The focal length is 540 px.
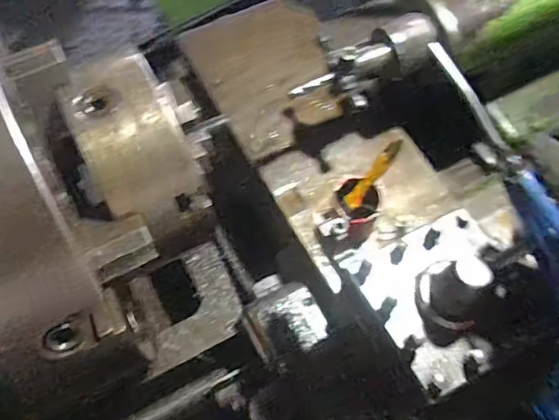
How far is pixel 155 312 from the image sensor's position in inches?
40.67

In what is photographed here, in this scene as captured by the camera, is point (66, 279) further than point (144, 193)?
No

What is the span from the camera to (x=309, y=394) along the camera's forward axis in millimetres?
667

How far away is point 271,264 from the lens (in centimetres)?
84.3

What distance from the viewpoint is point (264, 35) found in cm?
87.5

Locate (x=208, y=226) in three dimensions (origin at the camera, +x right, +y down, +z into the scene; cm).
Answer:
(-11.4, 2.7, 87.3)

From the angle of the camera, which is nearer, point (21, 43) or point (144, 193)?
point (144, 193)

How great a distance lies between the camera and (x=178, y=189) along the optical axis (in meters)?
0.499

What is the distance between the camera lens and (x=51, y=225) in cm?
38.6

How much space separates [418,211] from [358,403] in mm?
259

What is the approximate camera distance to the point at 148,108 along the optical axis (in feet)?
1.587

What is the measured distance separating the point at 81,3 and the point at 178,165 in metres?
1.439

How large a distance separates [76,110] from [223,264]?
1.468 feet

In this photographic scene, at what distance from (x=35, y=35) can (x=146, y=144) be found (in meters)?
1.405

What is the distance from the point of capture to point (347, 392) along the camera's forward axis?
67.0 cm

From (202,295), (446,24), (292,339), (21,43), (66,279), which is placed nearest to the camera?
(66,279)

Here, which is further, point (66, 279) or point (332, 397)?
point (332, 397)

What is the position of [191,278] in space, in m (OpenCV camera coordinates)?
(-0.144, 0.112, 0.884)

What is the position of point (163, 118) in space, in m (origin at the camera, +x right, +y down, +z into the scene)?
(-0.104, -0.083, 0.485)

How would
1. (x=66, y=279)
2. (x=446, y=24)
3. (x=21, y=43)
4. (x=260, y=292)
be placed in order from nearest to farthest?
(x=66, y=279)
(x=446, y=24)
(x=260, y=292)
(x=21, y=43)

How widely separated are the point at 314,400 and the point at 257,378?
0.117 metres

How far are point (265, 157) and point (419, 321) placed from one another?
356 millimetres

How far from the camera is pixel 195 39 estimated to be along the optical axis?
2.864ft
